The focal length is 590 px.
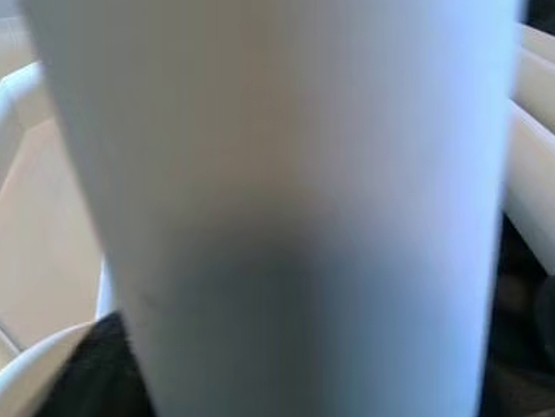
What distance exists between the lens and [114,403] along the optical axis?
63mm

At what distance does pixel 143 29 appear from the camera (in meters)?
0.050

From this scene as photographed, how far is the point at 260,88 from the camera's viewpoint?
0.161 feet

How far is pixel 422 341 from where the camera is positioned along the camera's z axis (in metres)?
0.054

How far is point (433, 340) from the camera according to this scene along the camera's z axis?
0.055 metres
